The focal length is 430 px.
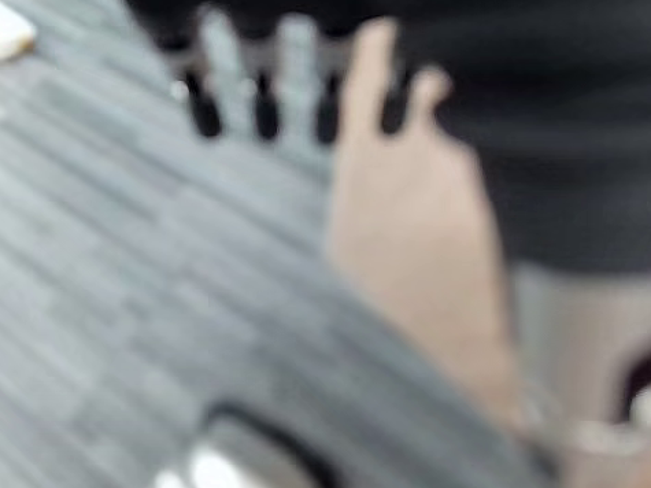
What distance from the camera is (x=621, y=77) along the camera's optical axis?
0.253 feet

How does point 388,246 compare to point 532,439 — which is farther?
point 388,246

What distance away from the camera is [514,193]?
104 mm

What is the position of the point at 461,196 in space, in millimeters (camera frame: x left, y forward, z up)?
(-87, 288, 30)

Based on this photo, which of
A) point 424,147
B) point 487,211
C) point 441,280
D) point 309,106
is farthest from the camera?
point 309,106

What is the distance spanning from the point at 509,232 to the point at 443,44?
0.05 meters

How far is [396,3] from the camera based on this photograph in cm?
8.9

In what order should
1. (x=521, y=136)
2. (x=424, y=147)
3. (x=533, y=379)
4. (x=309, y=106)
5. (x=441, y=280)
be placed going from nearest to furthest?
(x=521, y=136)
(x=533, y=379)
(x=424, y=147)
(x=441, y=280)
(x=309, y=106)

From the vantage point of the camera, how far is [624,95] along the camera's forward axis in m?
0.08

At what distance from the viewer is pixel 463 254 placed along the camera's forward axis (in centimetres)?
32.4

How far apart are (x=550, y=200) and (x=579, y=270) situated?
0.02m

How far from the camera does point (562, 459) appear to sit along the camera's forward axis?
16.0 centimetres

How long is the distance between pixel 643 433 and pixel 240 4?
178 mm

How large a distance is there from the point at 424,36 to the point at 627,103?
3.8 centimetres

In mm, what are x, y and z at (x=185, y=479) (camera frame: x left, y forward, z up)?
(155, 442, -260)

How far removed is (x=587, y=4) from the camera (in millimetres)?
71

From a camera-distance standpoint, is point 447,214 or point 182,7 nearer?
point 182,7

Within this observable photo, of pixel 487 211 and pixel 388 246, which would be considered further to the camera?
pixel 388 246

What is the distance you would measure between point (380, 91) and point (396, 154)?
0.04 metres

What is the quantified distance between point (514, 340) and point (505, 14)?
0.329ft

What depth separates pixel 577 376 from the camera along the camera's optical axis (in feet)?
0.44

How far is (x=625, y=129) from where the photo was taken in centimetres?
8.3

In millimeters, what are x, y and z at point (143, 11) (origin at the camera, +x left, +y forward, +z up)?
(38, 94, 48)
